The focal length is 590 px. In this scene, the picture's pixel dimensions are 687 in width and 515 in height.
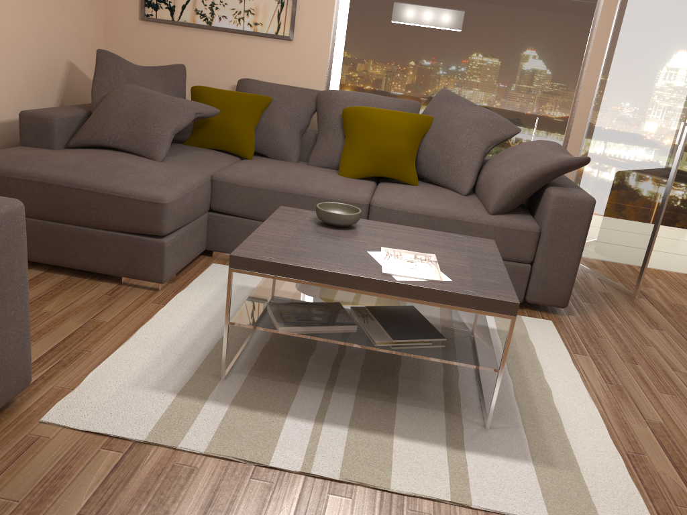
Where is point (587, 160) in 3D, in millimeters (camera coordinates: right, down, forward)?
(1413, -562, 3448)

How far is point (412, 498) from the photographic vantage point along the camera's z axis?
1949mm

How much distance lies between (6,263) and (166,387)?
770 millimetres

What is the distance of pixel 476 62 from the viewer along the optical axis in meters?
4.66

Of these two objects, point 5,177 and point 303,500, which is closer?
point 303,500

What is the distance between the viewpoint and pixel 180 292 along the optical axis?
10.6ft

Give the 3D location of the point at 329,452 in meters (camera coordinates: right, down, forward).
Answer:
(-0.05, 0.69, 2.10)

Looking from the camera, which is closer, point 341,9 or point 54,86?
point 54,86

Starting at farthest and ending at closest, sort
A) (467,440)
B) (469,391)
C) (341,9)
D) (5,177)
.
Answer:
(341,9), (5,177), (469,391), (467,440)

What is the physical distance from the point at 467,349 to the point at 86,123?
284 centimetres

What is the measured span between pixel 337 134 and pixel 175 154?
114cm

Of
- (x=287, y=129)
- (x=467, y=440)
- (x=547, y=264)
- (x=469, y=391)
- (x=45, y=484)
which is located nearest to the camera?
(x=45, y=484)

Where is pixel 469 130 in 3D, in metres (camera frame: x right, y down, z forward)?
(0.84, -0.84, 3.95)

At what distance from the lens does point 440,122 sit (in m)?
4.13

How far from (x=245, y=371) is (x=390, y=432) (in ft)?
2.26

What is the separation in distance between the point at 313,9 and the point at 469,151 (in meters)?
1.81

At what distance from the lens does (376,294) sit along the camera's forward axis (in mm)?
2262

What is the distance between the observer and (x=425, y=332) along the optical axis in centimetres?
249

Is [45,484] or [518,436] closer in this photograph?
[45,484]

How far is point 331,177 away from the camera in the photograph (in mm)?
3903

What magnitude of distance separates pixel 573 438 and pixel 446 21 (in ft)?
11.1

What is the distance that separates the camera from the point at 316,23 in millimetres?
4690

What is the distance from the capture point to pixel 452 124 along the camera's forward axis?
4045 mm
